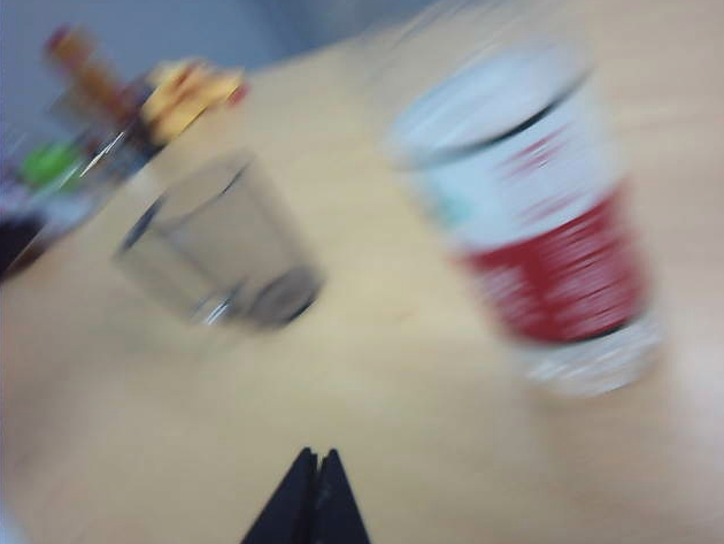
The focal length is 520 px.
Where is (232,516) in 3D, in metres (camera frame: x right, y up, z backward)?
(-0.063, -0.120, -0.259)

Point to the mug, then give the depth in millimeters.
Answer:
(221, 242), 312 millimeters

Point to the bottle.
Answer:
(537,212)

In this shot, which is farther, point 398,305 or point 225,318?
point 225,318

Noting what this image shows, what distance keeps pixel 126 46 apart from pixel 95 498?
2.136m

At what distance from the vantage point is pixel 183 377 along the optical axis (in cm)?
37.2

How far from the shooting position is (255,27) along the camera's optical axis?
252.9 cm

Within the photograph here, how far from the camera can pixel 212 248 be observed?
1.022ft

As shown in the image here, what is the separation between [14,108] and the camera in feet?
5.755

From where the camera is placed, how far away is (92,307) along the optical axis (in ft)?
1.802

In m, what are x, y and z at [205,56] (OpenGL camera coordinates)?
(-0.693, 0.951, -2.330)

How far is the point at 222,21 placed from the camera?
238.3cm

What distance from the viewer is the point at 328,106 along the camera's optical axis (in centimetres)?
68.3

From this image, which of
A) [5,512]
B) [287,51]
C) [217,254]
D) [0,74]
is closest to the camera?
[217,254]

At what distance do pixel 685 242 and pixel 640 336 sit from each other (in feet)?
0.292

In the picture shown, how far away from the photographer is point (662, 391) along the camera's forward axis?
0.204 metres

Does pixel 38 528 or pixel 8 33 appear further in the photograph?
pixel 8 33

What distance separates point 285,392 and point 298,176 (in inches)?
11.77

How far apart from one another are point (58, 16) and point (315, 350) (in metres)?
2.062
